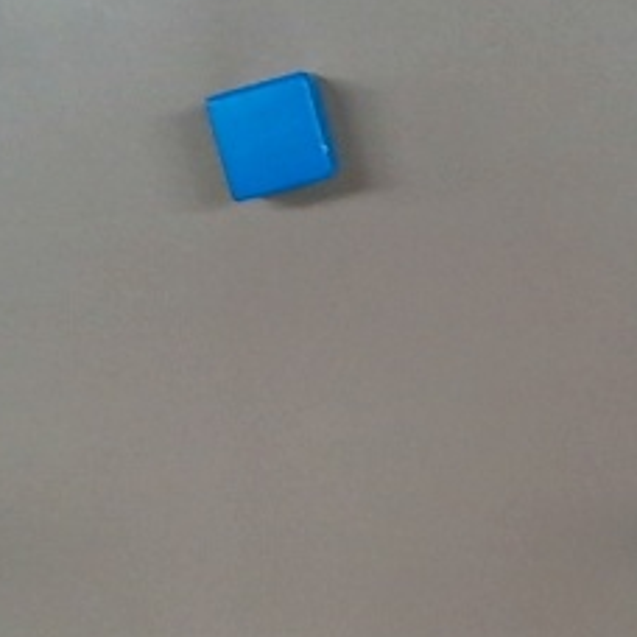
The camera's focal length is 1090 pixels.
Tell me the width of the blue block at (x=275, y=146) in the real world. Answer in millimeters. 53 mm
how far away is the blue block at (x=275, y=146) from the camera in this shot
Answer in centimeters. 50.4 cm
